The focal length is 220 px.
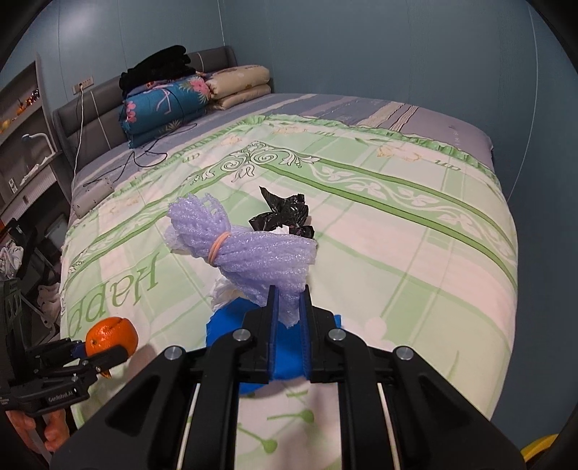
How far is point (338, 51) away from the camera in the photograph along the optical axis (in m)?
1.149

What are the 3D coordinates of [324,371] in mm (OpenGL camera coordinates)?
(12, -46, -65)

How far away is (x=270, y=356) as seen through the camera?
70 mm

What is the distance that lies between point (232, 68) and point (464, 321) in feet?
7.018

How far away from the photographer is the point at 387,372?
0.063 meters

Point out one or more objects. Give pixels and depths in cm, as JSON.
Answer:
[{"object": "green patterned bedspread", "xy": [397, 253], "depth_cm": 25.2}]

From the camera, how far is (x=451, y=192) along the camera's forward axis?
311mm

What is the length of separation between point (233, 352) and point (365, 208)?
306 millimetres

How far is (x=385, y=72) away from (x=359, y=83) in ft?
0.734

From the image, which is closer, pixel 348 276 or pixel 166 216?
pixel 348 276

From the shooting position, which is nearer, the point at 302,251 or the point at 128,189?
the point at 302,251

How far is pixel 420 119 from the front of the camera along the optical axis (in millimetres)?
828

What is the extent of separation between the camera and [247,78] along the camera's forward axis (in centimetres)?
143.1

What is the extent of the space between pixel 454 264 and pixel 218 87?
5.540 ft

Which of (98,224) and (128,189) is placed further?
(128,189)

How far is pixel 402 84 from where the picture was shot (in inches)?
41.07

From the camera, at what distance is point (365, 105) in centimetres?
106.7

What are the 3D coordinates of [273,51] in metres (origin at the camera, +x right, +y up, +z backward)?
(-0.133, 1.585, -1.441)
